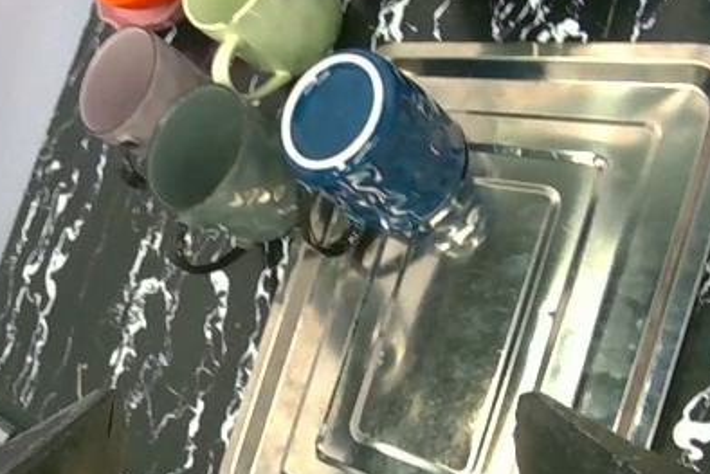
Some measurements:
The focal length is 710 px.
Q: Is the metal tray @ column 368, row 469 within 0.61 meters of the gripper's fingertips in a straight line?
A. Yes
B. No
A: A
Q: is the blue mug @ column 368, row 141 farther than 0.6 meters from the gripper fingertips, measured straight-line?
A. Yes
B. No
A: B
